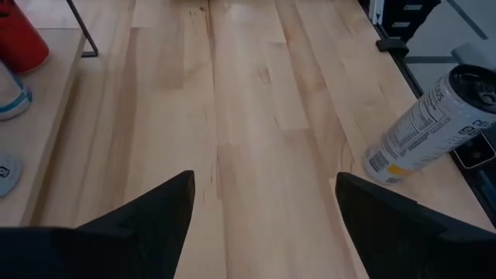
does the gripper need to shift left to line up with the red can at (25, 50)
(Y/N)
Y
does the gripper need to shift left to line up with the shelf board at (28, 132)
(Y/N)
Y
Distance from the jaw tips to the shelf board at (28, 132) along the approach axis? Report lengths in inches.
Estimated 6.5 inches.
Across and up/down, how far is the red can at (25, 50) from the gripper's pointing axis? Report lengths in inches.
The sideways and vertical offset from the gripper's axis to the red can at (25, 50) is 10.9 inches left and 2.2 inches up.
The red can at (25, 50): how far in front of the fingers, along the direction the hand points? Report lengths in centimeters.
Approximately 21.7 centimeters.
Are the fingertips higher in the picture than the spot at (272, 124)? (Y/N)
N.
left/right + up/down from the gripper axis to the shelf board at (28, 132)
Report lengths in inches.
It's 10.1 inches left and 1.1 inches down in the gripper's frame.
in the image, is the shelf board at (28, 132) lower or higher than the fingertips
In the image, the shelf board at (28, 132) appears higher than the fingertips.
